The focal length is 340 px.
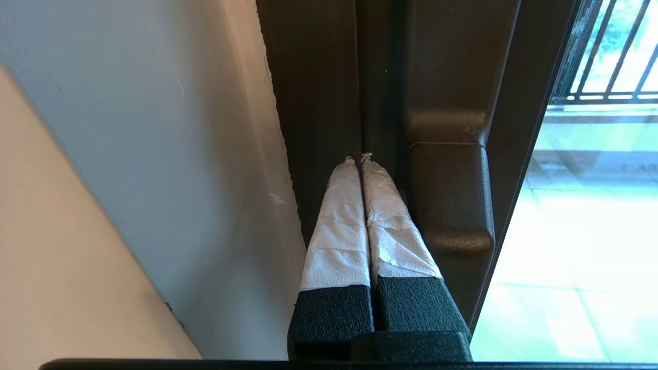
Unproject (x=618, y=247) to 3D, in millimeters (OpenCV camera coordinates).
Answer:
(1199, 246, 1368)

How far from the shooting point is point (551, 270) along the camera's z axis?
1343mm

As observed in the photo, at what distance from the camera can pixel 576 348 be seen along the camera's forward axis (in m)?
1.101

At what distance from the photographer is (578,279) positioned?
129.6cm

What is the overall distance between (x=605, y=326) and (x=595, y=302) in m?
0.095

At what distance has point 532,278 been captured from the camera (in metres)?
1.333

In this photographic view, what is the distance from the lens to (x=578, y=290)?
1259 millimetres

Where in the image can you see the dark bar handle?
(450, 205)

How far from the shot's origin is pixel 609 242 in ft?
4.570

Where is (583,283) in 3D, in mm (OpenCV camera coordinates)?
(983, 369, 1277)

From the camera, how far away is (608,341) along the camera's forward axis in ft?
3.618

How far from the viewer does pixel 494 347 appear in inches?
45.09
